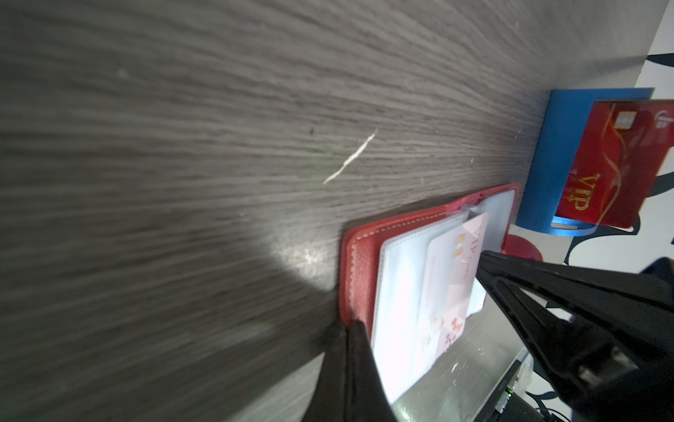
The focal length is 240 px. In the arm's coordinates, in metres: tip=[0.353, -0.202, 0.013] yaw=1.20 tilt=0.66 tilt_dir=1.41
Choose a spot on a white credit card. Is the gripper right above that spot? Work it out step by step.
White credit card: pixel (448, 263)
Spot straight below the gripper: (335, 334)
Gap right in the image: about 0.068 m
Gap up in the image: about 0.009 m
Image right, in the arm's axes = (cos(yaw), sin(yaw)) = (cos(1.20), sin(1.20)) = (0.362, 0.932)
Image up, in the arm's axes = (-sin(yaw), cos(yaw)) = (-0.932, 0.362)
Move = gap right * image right + gap up * image up = 0.068 * (0.362, 0.932) + 0.009 * (-0.932, 0.362) = (0.016, 0.067) m
New position = tip + move = (0.353, -0.202) + (0.016, 0.067) = (0.369, -0.135) m
Length of the move = sqrt(0.016^2 + 0.067^2) = 0.069 m
Lined up (within 0.02 m)? 0.069 >= 0.02, so no
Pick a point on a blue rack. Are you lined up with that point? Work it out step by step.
Blue rack: pixel (547, 164)
Spot straight below the gripper: (335, 334)
Gap right in the image: about 0.195 m
Gap up in the image: about 0.045 m
Image right, in the arm's axes = (cos(yaw), sin(yaw)) = (cos(1.20), sin(1.20)) = (0.362, 0.932)
Image up, in the arm's axes = (-sin(yaw), cos(yaw)) = (-0.932, 0.362)
Move = gap right * image right + gap up * image up = 0.195 * (0.362, 0.932) + 0.045 * (-0.932, 0.362) = (0.029, 0.198) m
New position = tip + move = (0.353, -0.202) + (0.029, 0.198) = (0.382, -0.004) m
Length of the move = sqrt(0.029^2 + 0.198^2) = 0.200 m
Lined up (within 0.02 m)? 0.200 >= 0.02, so no
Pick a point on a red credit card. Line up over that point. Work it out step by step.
Red credit card: pixel (613, 161)
Spot straight below the gripper: (335, 334)
Gap right in the image: about 0.218 m
Gap up in the image: about 0.050 m
Image right, in the arm's axes = (cos(yaw), sin(yaw)) = (cos(1.20), sin(1.20)) = (0.362, 0.932)
Image up, in the arm's axes = (-sin(yaw), cos(yaw)) = (-0.932, 0.362)
Move = gap right * image right + gap up * image up = 0.218 * (0.362, 0.932) + 0.050 * (-0.932, 0.362) = (0.032, 0.221) m
New position = tip + move = (0.353, -0.202) + (0.032, 0.221) = (0.385, 0.019) m
Length of the move = sqrt(0.032^2 + 0.221^2) = 0.223 m
Already lined up (within 0.02 m)? 0.223 >= 0.02, so no
